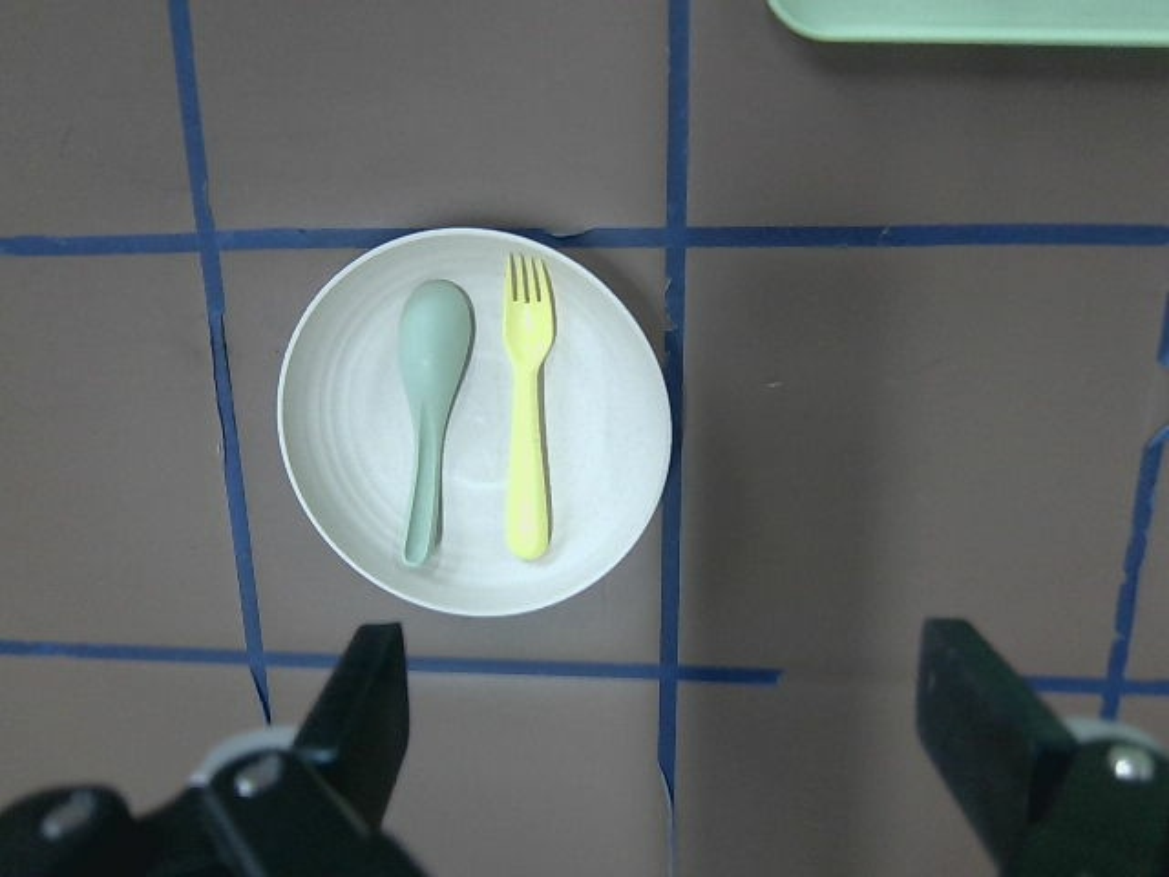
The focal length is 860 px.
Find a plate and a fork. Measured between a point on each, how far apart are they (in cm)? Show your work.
Plate: at (342, 415), depth ≈ 45.1 cm
Fork: at (530, 315), depth ≈ 42.4 cm
Difference in the image plane ≈ 11.3 cm
Depth difference = 45.1 − 42.4 = 2.7 cm
Straight-line distance = √(difference in the image plane² + depth difference²) = √(11.3² + 2.7²) = 11.6 cm
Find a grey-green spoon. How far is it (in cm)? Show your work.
Position in the image: (435, 329)
Edges: (435, 280), (435, 543)
Size in the image = 543 − 280 = 263 px
Real size ≈ 14.0 cm
Depth = focal length × real size / size in the image = 860 × 14.0 / 263 = 45.8 cm
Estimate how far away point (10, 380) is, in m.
0.465
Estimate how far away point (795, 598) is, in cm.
46.3
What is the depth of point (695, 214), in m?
0.416
